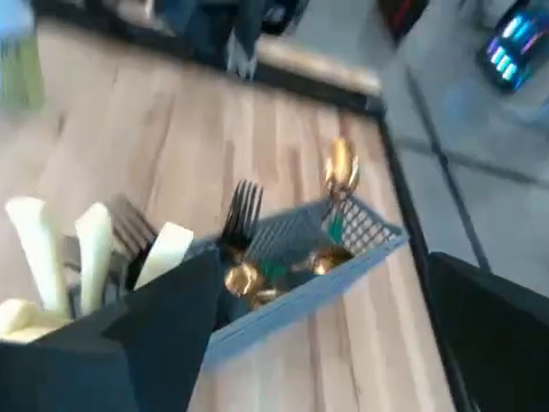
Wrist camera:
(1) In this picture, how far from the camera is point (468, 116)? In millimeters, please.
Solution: approx. 2599 millimeters
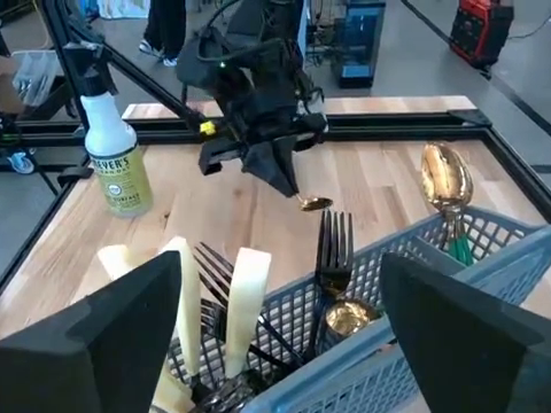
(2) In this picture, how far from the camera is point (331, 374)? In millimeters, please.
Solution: approx. 178 millimeters
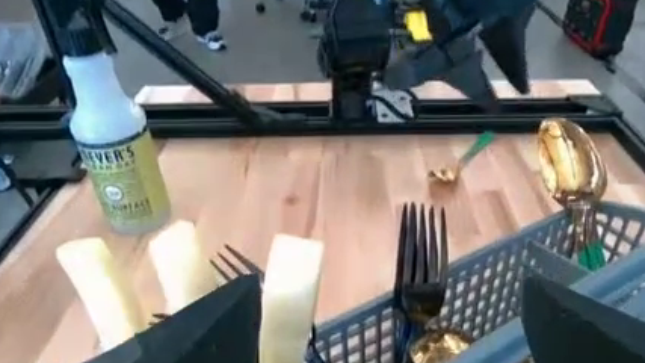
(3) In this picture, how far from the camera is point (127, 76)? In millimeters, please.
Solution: approx. 2543 millimeters
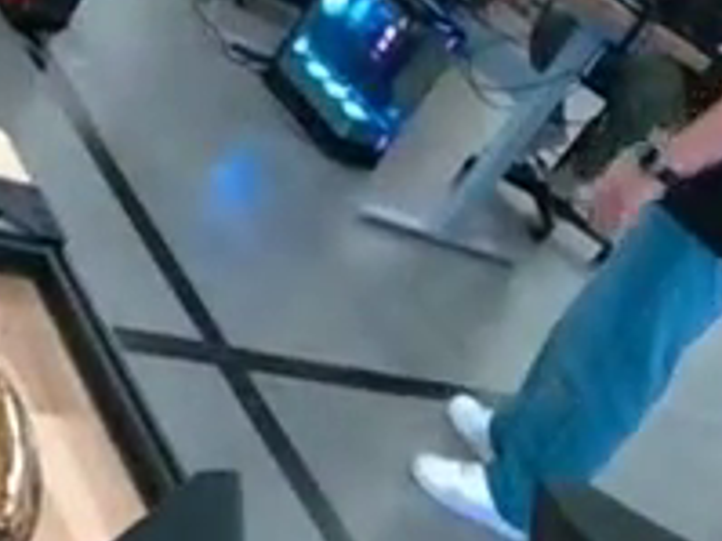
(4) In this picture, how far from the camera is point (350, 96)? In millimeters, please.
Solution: approx. 3824 millimeters
